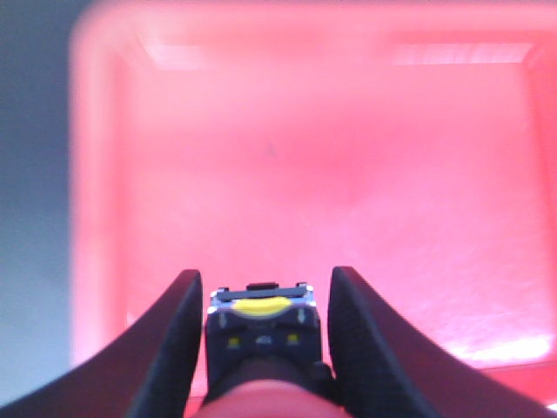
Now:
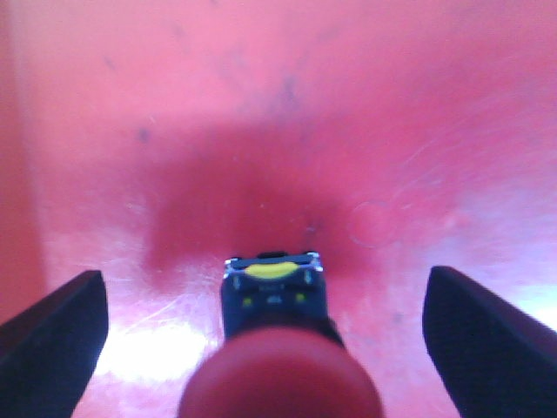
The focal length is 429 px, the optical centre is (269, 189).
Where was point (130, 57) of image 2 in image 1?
[182, 117]
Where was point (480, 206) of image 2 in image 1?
[374, 204]
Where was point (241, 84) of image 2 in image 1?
[243, 133]
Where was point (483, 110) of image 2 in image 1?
[373, 152]
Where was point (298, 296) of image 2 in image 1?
moved
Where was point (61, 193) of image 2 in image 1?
[138, 191]
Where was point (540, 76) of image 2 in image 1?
[403, 135]
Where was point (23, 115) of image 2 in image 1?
[120, 146]
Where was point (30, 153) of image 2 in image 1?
[122, 168]
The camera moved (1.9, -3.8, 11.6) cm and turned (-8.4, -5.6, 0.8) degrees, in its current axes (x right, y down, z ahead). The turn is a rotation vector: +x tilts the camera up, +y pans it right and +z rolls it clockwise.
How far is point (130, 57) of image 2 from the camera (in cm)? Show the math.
In image 1: (182, 117)
Lens distortion: small
With the camera's turn undone = (182, 117) rotated by (8.4, 5.6, -0.8) degrees = (221, 53)
Disparity in x = 221 - 130 = 91 px
Pixels from centre = 221 - 269 = -48 px
Depth = (focal length * move right - pixels from centre * move ahead) / disparity = (429 * 1.9 - (-48) * 11.6) / 91 = (815.1 - (-556.8)) / 91 = 1371.9 / 91 = 15.1 cm
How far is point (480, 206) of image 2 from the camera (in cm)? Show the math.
In image 1: (374, 204)
Lens distortion: small
With the camera's turn undone = (374, 204) rotated by (8.4, 5.6, -0.8) degrees = (420, 139)
Disparity in y = 139 - 206 = -67 px
Pixels from centre = 139 - 189 = -50 px
Depth = (focal length * move down - pixels from centre * move ahead) / disparity = (429 * (-3.8) - (-50) * 11.6) / (-67) = (-1630.2 - (-580)) / (-67) = -1050.2 / (-67) = 15.7 cm
